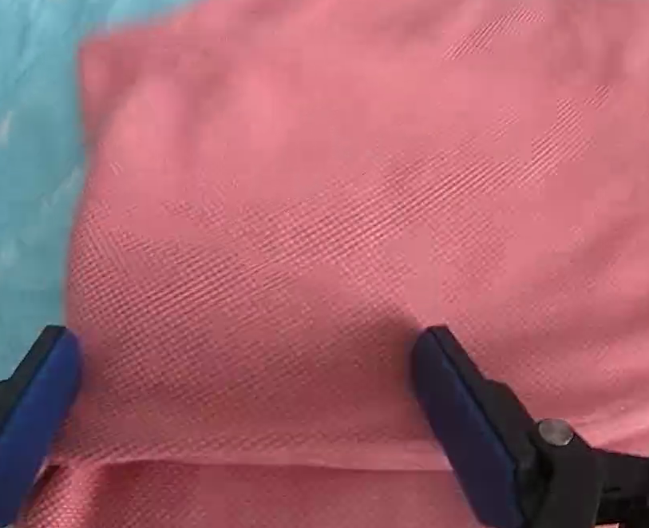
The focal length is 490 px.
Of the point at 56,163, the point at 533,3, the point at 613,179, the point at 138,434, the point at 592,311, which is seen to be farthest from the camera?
the point at 533,3

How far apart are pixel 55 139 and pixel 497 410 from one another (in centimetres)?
17.1

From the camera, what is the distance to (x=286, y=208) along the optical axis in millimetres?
118

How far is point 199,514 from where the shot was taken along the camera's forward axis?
8.8 cm

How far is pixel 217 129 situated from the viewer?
0.125m

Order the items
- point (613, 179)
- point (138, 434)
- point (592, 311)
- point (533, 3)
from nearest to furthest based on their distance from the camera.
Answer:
1. point (138, 434)
2. point (592, 311)
3. point (613, 179)
4. point (533, 3)

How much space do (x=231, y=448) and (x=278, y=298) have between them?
3.4 centimetres

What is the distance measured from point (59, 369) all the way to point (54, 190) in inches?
3.37

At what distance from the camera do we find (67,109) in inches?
6.60

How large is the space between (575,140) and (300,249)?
3.80 inches

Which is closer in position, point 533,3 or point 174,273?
point 174,273

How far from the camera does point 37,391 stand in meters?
0.080

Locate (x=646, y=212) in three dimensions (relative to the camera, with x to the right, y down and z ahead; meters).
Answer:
(0.100, -0.012, 0.127)

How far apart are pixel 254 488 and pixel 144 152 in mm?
88

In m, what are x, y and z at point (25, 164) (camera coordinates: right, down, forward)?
(-0.114, -0.036, 0.160)

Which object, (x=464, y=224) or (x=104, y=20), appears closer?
(x=464, y=224)

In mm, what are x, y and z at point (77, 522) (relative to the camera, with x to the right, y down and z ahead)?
(-48, 56, 83)

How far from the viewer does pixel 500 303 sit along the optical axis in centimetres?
11.2

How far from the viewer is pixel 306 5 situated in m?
0.160

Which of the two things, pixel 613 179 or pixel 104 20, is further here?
pixel 104 20

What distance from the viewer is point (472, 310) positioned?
11.1 cm

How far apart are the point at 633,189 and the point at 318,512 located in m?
0.126

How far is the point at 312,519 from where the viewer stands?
3.53 inches
